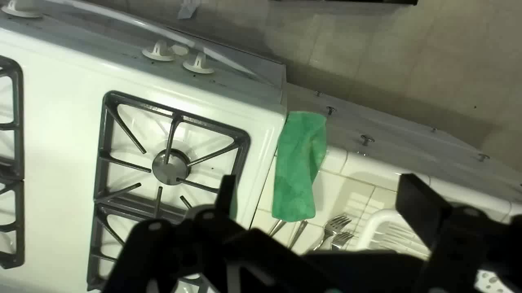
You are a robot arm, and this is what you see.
Operator: What's the grasp width for the green rag seen at (299, 167)? In m, please. Digits only.
Robot: 0.077
Operator: What's the span of the green rag seen at (299, 167) along its longest direction? In m, please. Digits only.
Robot: 0.199
Operator: Depth estimate for the basket seen at (373, 224), please. In m, please. Digits only.
Robot: 0.438
Operator: Please report the distance between the lens and the green rag seen at (299, 167). In m, please. Digits only.
Robot: 0.505
